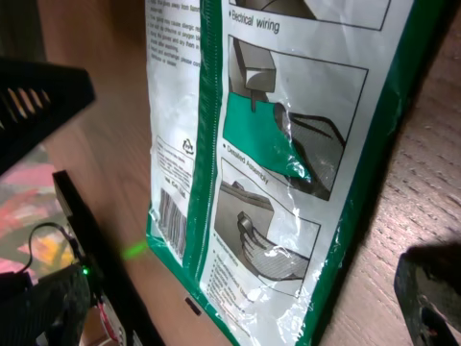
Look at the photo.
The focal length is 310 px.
Operator: If the barcode at column 173, row 221 and the package at column 275, row 118 traded places in a tray, with the barcode at column 173, row 221 moving to where the package at column 275, row 118 is, which way in the image would the barcode at column 173, row 221 move, right or left?
Robot: Right.
Operator: If the photo were cut along a vertical line running between the barcode at column 173, row 221 and the package at column 275, row 118, which piece would hold the barcode at column 173, row 221, the right or left one?
Robot: Left.
